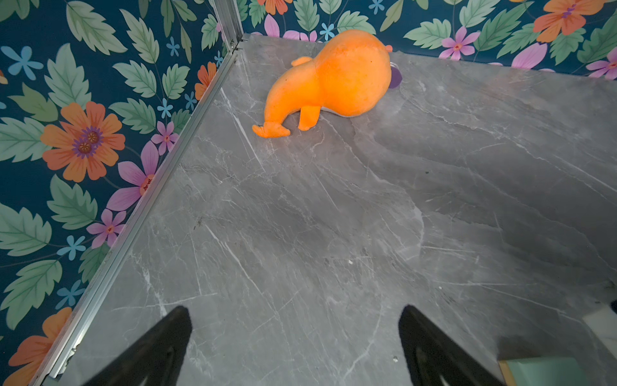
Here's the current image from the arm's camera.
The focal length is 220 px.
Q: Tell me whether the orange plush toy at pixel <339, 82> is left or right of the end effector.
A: right
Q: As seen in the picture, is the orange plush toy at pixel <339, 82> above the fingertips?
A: yes
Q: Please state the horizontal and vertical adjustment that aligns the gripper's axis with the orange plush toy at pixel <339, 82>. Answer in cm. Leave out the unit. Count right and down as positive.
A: (5.8, -8.1)
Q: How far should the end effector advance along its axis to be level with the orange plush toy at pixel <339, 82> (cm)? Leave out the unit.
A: 27.9
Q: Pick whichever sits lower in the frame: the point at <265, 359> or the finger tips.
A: the point at <265, 359>
